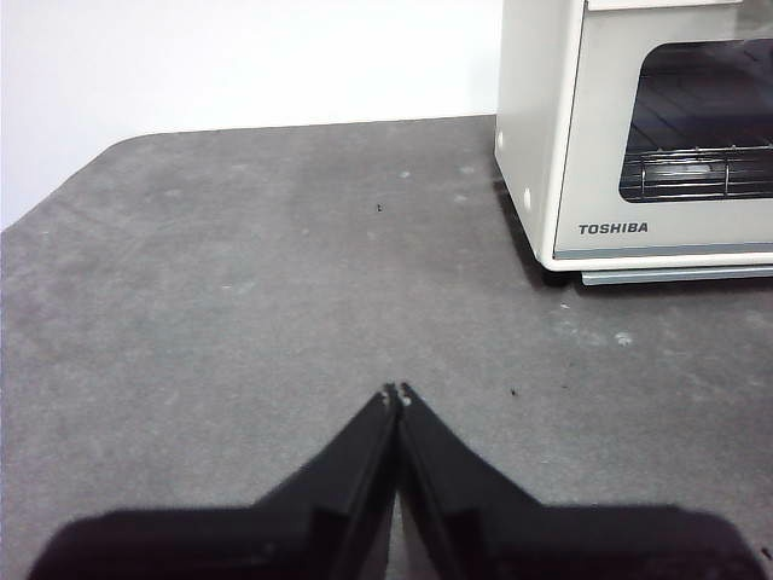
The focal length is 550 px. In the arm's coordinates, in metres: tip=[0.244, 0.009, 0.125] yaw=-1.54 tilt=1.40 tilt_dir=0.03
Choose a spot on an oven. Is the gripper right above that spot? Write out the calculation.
Oven: at (628, 134)
Spot straight below the gripper: below the image
Gap right in the image ≈ 0.129 m
Gap up in the image ≈ 0.214 m
Image right, in the arm's axes = (cos(yaw), sin(yaw)) = (cos(-1.54), sin(-1.54)) = (0.031, -1.000)
Image up, in the arm's axes = (-sin(yaw), cos(yaw)) = (1.000, 0.031)
Move = gap right × image right + gap up × image up = 0.129 × (0.031, -1.000) + 0.214 × (1.000, 0.031) = (0.218, -0.122) m
New position = tip + move = (0.244, 0.009) + (0.218, -0.122) = (0.462, -0.113) m
Length of the move = √(0.218² + (-0.122)²) = 0.250 m
Lined up (within 0.02 m)? 0.250 ≥ 0.02, so no
